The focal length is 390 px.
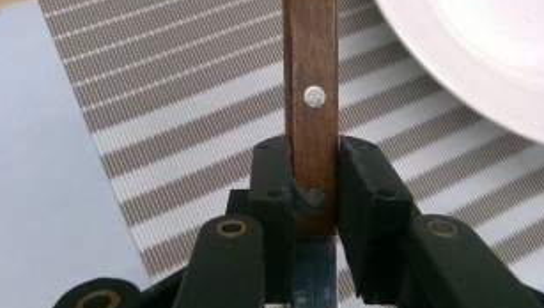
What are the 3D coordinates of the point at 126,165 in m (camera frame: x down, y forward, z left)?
(0.005, 0.170, 0.064)

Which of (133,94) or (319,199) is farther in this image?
(133,94)

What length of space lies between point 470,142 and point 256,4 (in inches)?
5.08

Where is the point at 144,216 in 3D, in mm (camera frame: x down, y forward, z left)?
(27, 165, 55)

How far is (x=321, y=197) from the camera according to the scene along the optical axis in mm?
99

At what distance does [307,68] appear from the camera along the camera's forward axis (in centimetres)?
9.8

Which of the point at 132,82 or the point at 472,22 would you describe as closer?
the point at 132,82

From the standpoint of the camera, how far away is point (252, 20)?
195mm

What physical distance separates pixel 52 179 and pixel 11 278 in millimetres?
42

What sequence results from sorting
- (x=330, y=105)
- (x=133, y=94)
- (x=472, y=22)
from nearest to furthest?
(x=330, y=105), (x=133, y=94), (x=472, y=22)

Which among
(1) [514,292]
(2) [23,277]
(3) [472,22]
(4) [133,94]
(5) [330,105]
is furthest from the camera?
(3) [472,22]

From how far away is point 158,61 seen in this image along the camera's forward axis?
0.184 metres

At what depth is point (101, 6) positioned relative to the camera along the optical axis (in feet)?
0.617

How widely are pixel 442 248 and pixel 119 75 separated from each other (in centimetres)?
16.1

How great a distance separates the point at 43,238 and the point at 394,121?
0.547 feet

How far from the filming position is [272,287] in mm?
79

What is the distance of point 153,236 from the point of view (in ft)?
0.537

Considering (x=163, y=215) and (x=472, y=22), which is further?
(x=472, y=22)

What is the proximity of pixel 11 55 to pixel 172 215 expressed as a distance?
4.11 inches

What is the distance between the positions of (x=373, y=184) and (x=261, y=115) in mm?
109

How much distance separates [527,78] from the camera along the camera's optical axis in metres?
0.191

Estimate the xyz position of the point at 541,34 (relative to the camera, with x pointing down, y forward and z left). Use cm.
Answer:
(-6.4, 20.6, -14.5)

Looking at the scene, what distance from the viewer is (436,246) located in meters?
0.067
